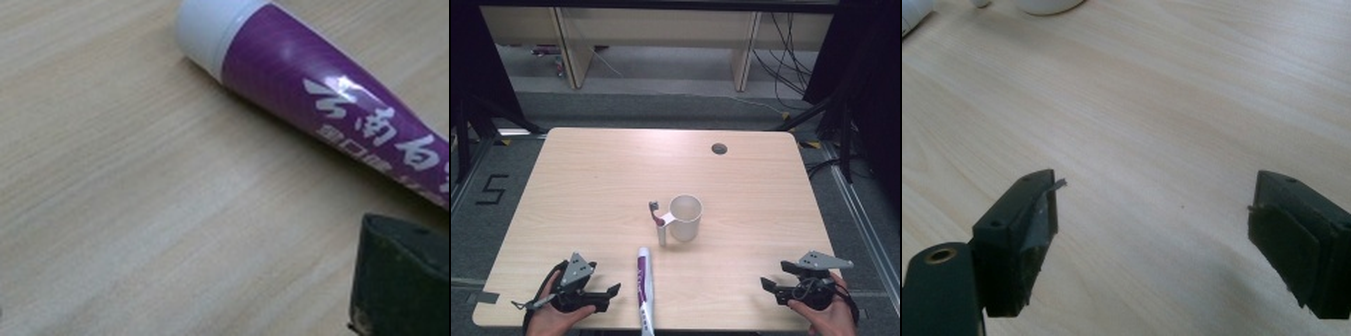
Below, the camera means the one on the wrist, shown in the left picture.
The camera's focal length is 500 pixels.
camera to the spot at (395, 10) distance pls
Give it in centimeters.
21.9 centimeters
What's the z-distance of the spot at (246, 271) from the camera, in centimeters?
13.7 centimeters
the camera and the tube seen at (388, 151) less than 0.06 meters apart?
No
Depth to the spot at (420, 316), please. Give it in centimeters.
8.1 centimeters
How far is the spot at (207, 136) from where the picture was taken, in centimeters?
16.2 centimeters
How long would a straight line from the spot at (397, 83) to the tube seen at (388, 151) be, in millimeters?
57 millimeters
